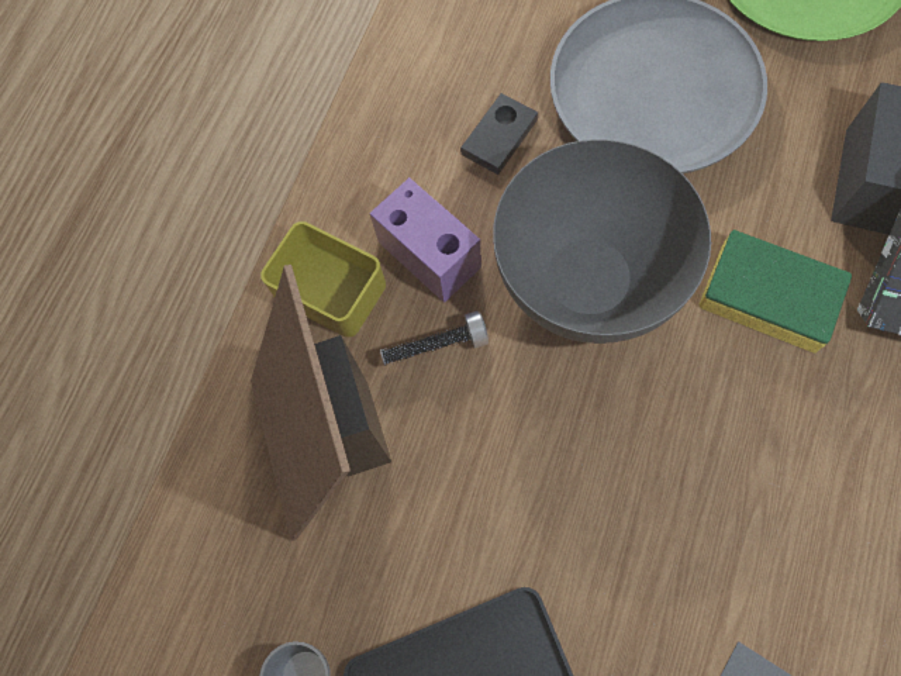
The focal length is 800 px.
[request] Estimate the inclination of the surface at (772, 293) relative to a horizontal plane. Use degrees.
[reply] 0 degrees
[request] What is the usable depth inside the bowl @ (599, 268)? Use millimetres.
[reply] 86 millimetres
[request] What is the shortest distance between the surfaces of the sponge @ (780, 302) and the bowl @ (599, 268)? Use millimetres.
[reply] 27 millimetres
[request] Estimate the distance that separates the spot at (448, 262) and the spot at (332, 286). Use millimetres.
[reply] 120 millimetres
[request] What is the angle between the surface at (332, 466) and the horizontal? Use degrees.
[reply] 67 degrees
